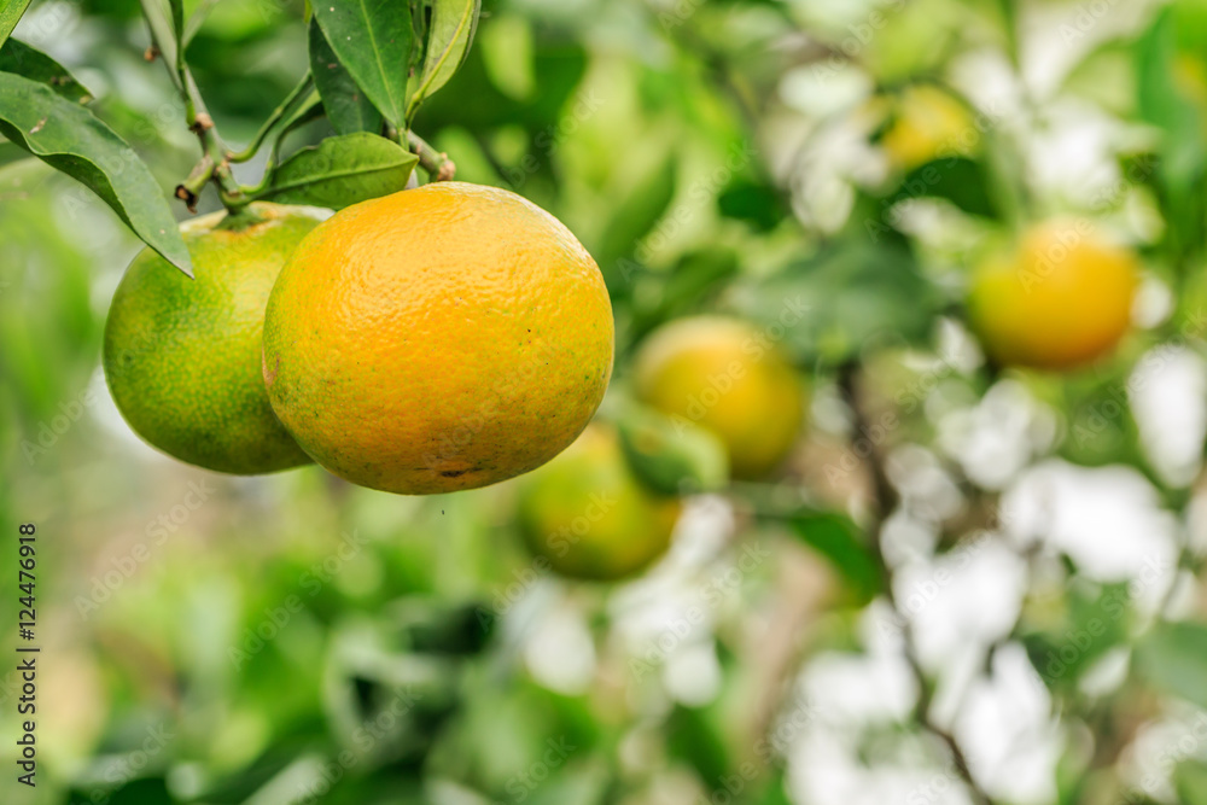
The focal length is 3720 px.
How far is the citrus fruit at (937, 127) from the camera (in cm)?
118.1
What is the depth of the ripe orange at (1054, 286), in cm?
108.7
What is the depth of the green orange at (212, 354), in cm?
76.7
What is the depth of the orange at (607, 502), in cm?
107.1
